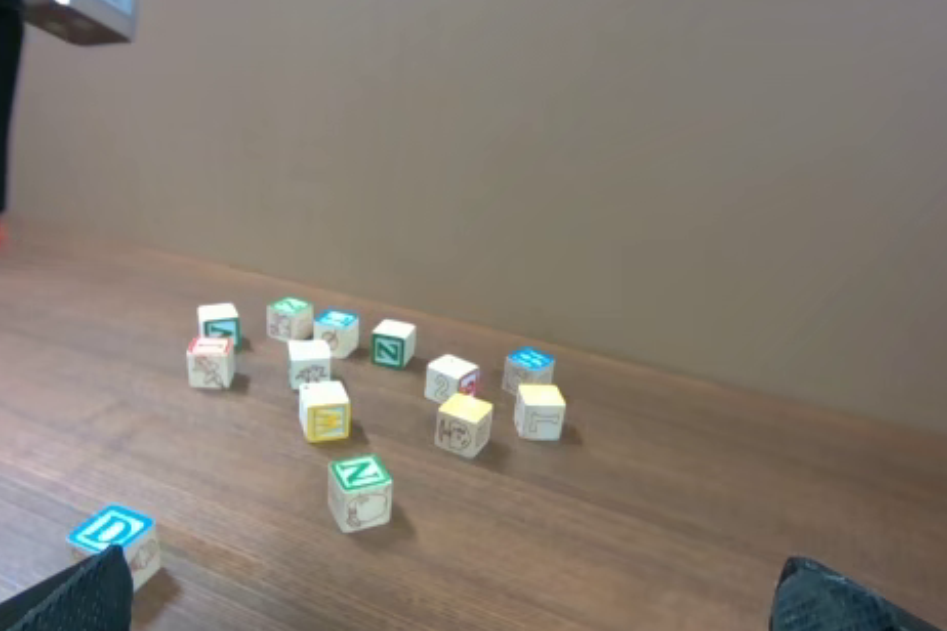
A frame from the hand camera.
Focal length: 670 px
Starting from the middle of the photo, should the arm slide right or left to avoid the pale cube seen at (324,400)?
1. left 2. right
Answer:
2.
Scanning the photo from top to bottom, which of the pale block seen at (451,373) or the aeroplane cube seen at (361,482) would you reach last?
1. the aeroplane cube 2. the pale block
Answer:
1.
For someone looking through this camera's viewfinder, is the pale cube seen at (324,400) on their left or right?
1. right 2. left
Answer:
2.
